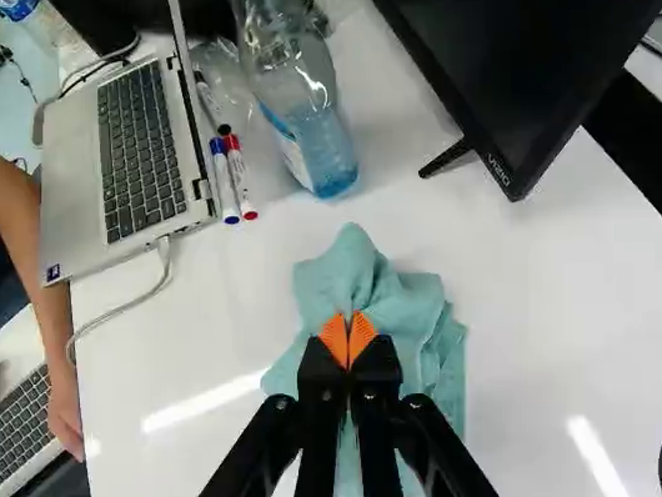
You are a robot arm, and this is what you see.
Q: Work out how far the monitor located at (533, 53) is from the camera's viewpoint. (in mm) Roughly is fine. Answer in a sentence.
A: Judging by eye, the monitor located at (533, 53) is 178 mm from the camera.
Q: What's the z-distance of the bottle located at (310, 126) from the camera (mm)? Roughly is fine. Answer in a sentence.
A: The camera sees the bottle located at (310, 126) at a depth of 245 mm.
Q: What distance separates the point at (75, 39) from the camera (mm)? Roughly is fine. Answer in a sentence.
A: The point at (75, 39) has a depth from the camera of 534 mm.
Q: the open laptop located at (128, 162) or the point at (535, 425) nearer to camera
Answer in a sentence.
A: Between the open laptop located at (128, 162) and the point at (535, 425), the lens is nearest to the point at (535, 425).
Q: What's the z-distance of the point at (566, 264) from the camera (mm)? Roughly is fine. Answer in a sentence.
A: From the lens, the point at (566, 264) is about 258 mm away.
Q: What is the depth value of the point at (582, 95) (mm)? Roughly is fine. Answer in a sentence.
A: In camera coordinates, the point at (582, 95) has a depth of 157 mm.
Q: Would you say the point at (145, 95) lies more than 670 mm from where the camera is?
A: No.
